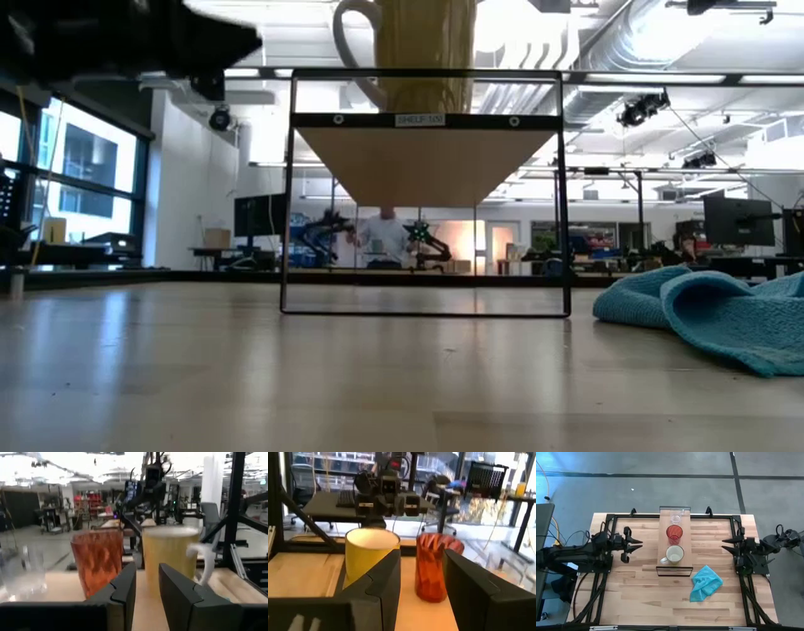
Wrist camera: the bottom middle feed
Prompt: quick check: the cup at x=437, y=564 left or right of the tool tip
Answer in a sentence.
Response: To center on the cup at x=437, y=564, the arm must translate right.

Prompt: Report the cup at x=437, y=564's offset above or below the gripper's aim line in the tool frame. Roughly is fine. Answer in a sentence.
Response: In the gripper's own frame, the cup at x=437, y=564's up/down displacement from the approach line is 5 in down.

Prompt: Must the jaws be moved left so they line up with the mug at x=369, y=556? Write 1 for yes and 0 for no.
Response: 1

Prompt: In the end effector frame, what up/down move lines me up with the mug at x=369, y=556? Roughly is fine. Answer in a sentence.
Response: Measured in the wrist cam image, the mug at x=369, y=556's vertical distance from the end effector's aim line is 4 in down.

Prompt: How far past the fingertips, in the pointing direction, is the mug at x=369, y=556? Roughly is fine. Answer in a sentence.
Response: In the gripper's forward direction, the gap from the tips to the mug at x=369, y=556 measures 6 in.

